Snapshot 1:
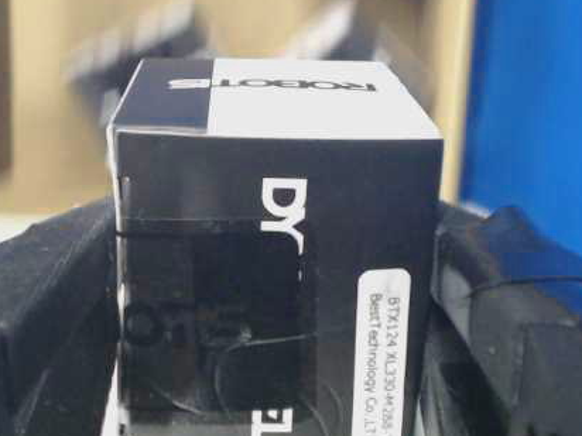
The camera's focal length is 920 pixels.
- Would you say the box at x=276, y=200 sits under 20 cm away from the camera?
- yes
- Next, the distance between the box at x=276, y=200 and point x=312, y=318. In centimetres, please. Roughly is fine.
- around 2 cm
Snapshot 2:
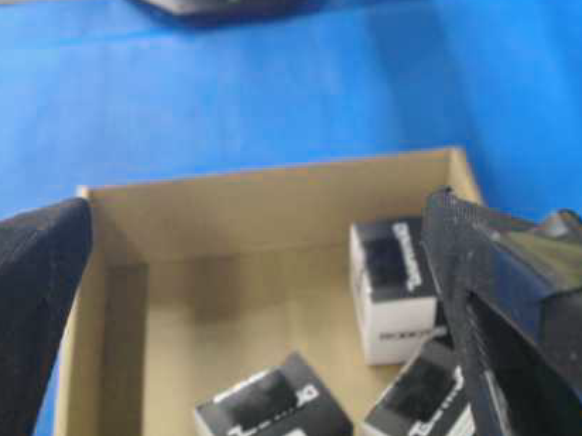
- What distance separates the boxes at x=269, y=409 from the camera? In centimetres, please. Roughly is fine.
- around 43 cm
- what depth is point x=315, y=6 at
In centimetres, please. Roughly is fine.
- around 75 cm
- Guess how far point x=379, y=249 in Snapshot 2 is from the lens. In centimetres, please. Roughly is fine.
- around 49 cm
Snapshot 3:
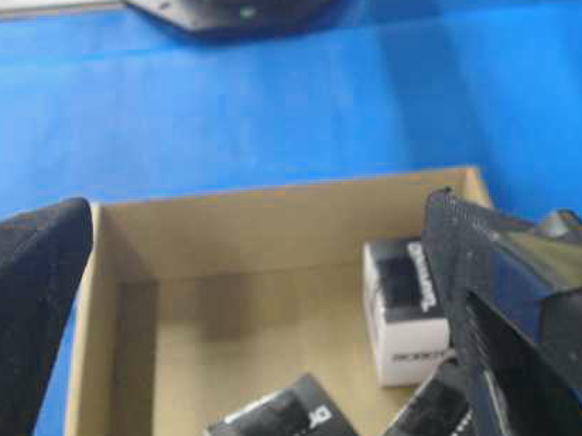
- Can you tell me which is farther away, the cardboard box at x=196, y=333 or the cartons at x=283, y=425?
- the cardboard box
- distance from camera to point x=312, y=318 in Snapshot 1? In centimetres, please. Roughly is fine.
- around 12 cm
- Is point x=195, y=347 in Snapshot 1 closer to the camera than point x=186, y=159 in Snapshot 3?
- yes
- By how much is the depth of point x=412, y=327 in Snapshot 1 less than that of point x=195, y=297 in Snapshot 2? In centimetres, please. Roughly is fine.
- 42 cm
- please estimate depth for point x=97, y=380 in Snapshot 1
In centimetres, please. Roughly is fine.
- around 13 cm
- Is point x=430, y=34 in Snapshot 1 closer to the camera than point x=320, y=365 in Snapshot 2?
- yes
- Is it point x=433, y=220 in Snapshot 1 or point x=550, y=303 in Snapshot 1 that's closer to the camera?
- point x=550, y=303 in Snapshot 1
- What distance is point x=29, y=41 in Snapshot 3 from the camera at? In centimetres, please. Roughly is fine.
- around 75 cm
